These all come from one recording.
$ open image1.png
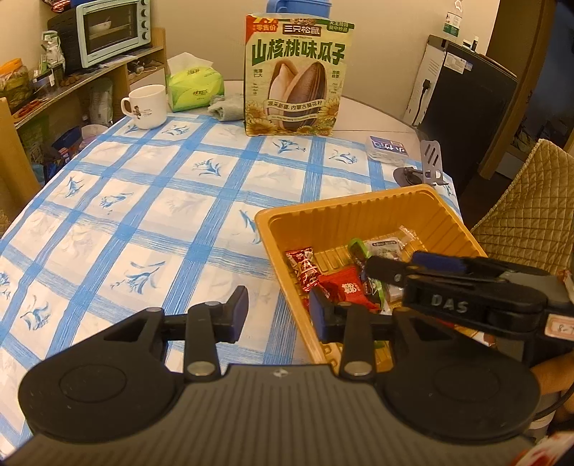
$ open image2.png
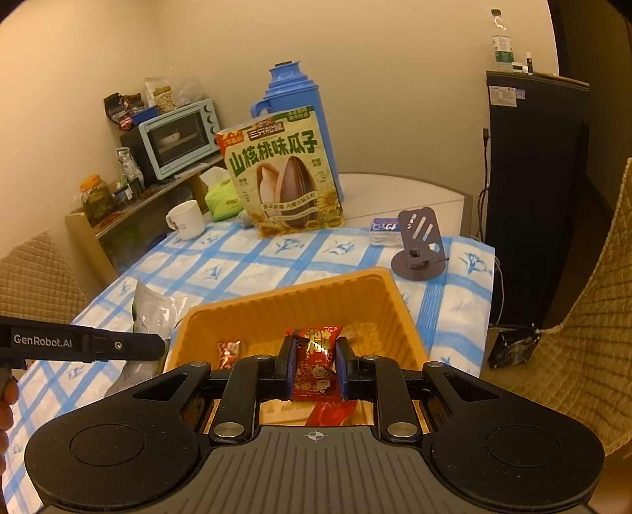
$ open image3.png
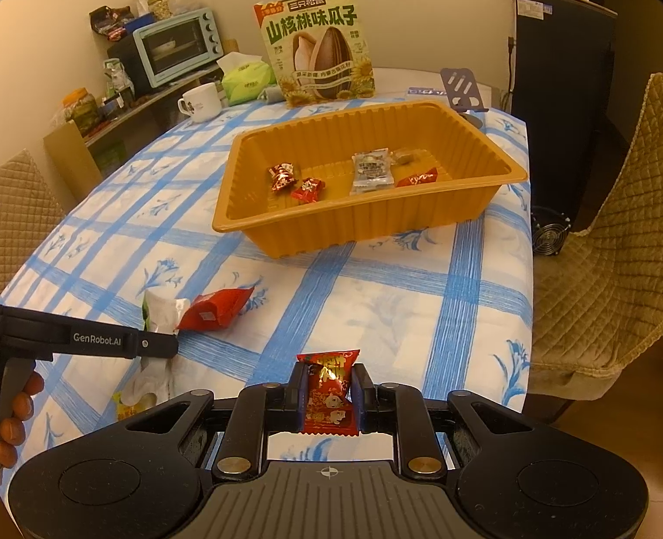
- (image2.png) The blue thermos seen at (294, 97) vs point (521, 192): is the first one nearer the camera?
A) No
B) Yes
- B
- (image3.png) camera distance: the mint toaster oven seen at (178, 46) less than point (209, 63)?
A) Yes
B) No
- A
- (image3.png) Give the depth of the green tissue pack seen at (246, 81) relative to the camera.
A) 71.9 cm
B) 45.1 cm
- A
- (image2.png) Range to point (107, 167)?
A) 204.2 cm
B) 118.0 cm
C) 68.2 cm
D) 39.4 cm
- B
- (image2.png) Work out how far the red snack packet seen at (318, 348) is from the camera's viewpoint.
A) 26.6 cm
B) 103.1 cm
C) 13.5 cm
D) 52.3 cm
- C
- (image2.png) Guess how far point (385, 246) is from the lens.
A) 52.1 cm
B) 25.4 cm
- A
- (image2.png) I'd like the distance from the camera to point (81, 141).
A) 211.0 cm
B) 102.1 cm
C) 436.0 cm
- B
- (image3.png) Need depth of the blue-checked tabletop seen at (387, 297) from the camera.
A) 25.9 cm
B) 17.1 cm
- A
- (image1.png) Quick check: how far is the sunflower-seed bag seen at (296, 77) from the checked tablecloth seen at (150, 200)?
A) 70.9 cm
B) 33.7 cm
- B
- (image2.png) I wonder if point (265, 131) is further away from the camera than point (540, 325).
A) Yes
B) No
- B
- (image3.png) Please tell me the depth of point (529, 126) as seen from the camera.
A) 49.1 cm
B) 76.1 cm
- B
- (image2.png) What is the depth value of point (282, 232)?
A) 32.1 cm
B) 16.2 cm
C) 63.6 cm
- C
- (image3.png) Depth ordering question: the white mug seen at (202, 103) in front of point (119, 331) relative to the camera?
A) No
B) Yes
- A
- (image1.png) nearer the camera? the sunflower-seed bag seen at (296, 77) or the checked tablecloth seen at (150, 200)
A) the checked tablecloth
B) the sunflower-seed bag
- A
